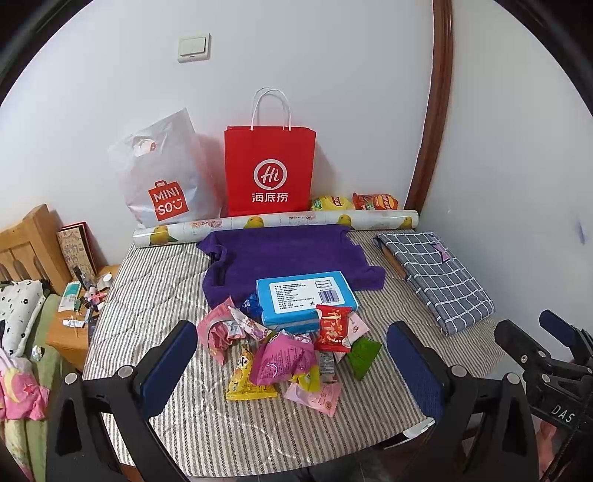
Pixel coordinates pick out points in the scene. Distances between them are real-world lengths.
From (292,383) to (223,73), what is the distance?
701 mm

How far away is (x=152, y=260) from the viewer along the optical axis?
1.592 feet

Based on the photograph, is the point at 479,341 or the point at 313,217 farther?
the point at 313,217

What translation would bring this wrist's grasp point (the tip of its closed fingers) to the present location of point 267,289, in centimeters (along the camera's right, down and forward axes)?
(-4.1, 1.7, 23.7)

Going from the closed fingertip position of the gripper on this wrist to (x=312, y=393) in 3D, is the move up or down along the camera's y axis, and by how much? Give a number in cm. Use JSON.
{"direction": "down", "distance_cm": 14.7}

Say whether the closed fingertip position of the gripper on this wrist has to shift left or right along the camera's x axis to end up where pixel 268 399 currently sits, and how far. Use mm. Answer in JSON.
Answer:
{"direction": "left", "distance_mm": 33}

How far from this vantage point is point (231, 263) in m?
0.50

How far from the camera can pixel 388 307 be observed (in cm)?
42.7

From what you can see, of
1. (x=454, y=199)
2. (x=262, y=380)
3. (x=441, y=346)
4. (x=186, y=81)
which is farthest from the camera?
(x=454, y=199)

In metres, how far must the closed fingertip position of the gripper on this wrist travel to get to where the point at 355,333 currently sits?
0.22

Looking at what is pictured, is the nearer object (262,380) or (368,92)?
(262,380)

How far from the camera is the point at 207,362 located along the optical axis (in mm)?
308

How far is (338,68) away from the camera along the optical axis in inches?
18.90

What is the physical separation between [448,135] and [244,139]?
0.69 m

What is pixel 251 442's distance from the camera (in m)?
0.22

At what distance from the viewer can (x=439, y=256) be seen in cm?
54.9

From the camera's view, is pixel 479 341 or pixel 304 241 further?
pixel 304 241

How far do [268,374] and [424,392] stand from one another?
0.22 meters

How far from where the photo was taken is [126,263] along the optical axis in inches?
18.32

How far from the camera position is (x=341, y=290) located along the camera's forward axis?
0.38 m

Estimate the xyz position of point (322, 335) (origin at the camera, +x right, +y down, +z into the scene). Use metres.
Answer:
(0.044, 0.115, 0.319)

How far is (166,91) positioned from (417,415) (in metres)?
0.89

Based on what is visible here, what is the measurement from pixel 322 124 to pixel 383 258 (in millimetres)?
428

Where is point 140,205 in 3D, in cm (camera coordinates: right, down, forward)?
(-39.1, -13.3, 48.2)

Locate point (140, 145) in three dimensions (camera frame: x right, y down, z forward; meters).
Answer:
(-0.330, -0.243, 0.372)

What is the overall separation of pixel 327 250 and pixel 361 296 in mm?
158

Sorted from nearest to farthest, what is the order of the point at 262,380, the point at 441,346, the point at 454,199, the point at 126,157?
the point at 262,380
the point at 441,346
the point at 126,157
the point at 454,199
